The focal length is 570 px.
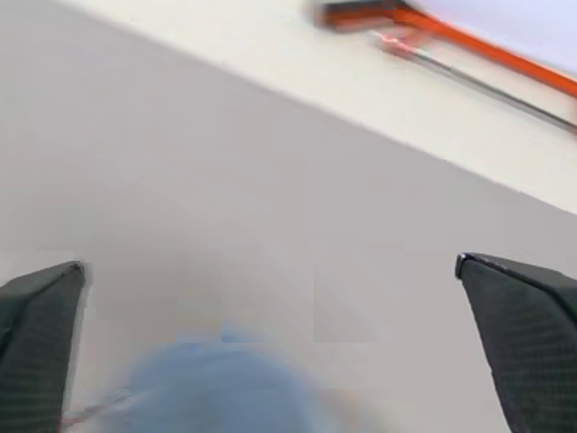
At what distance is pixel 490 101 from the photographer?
1.513 ft

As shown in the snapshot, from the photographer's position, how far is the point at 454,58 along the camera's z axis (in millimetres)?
508

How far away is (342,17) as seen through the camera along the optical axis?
51.9 centimetres

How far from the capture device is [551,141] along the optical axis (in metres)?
0.43

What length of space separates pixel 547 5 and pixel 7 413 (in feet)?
1.76

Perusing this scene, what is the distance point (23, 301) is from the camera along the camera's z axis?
73 mm

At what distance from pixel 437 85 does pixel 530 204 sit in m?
0.14

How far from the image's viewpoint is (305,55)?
46.9cm

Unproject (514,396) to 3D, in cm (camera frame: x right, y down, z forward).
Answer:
(3.5, 2.8, 9.2)

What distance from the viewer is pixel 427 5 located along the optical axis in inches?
21.36

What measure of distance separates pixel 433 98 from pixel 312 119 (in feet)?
0.36

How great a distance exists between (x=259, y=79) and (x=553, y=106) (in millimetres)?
235

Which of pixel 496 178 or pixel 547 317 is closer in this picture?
pixel 547 317

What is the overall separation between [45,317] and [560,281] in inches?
2.95

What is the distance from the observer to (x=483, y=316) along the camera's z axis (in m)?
0.10

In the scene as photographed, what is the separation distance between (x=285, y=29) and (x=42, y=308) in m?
0.45

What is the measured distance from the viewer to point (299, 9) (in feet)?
1.73

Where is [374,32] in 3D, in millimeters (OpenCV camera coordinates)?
(75, -164, 519)

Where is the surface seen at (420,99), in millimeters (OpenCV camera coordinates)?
(98, -89, 447)

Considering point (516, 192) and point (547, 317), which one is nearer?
point (547, 317)
